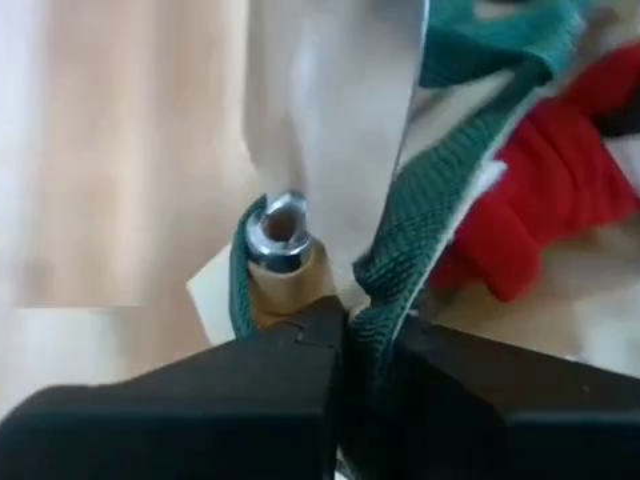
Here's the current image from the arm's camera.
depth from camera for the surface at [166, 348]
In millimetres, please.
187 mm
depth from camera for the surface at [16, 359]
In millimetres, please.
163 mm
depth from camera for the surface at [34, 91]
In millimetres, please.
179 mm
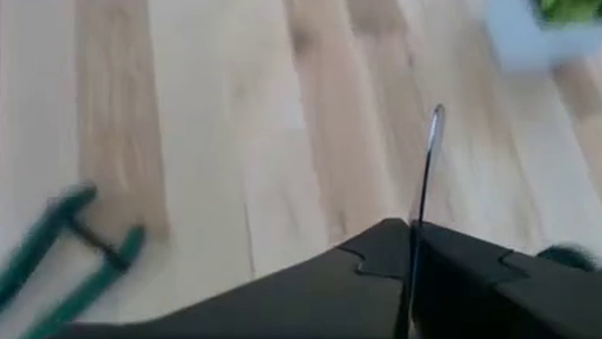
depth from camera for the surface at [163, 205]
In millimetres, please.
302 mm
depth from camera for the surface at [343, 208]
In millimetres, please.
303 mm
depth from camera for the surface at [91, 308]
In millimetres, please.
282 mm
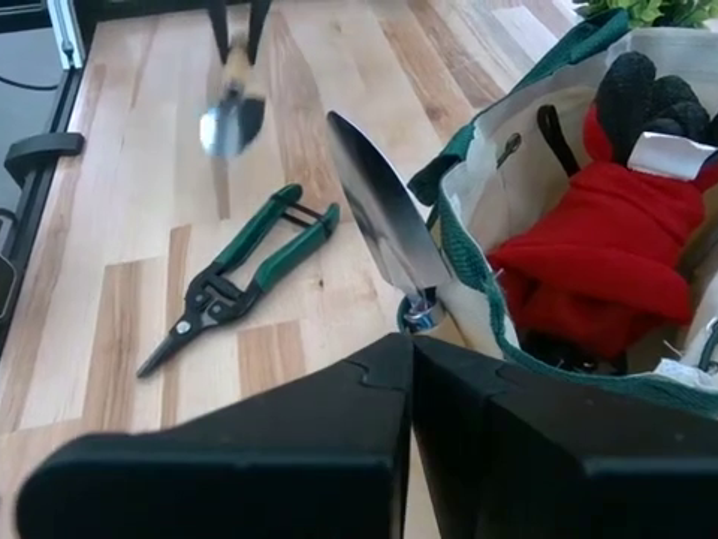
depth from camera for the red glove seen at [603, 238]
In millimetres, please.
211 mm
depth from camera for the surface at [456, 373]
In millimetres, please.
71 mm
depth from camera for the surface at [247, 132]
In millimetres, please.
349 mm
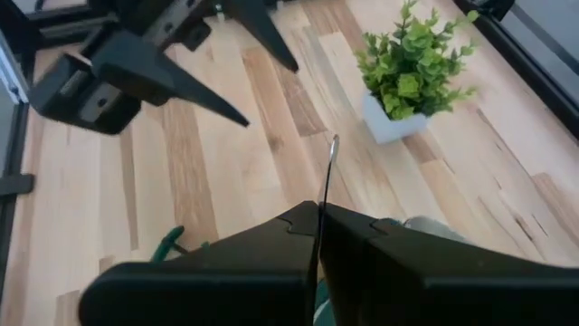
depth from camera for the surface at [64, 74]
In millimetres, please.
154 mm
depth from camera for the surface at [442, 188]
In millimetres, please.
368 mm
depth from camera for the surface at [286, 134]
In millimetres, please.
406 mm
